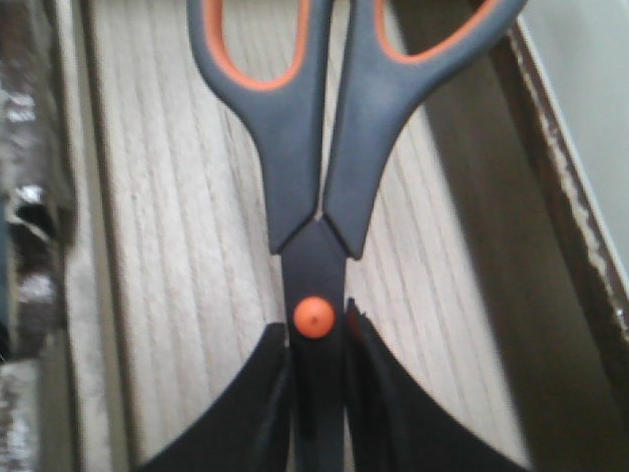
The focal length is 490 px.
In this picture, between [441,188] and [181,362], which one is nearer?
[181,362]

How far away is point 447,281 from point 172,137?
139 mm

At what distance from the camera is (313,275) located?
100mm

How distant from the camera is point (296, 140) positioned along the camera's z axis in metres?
0.094

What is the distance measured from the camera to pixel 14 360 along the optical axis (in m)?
0.121

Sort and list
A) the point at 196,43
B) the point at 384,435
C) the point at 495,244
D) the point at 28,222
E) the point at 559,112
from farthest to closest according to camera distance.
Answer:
the point at 495,244, the point at 559,112, the point at 28,222, the point at 196,43, the point at 384,435

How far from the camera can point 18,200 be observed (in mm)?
134

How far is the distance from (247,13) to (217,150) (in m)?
0.079

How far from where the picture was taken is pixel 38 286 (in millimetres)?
136

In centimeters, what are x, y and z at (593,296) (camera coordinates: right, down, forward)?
(8.3, 1.8, 14.9)

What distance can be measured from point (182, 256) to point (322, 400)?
0.111 metres

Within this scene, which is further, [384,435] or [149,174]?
[149,174]

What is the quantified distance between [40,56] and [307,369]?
123mm

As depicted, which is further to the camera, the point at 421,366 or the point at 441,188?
the point at 441,188

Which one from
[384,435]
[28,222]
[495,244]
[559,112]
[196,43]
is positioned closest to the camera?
[384,435]

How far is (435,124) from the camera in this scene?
0.251m

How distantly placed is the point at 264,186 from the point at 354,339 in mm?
37

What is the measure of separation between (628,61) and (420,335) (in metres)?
0.127

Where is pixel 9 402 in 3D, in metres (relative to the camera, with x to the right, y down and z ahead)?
(-0.071, 0.039, 0.117)

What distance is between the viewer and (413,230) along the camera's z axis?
23.0 centimetres

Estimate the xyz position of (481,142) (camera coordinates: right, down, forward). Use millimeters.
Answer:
(86, -48, 254)

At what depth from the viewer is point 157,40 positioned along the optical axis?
228 millimetres

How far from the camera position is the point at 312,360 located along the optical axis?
10.4 centimetres
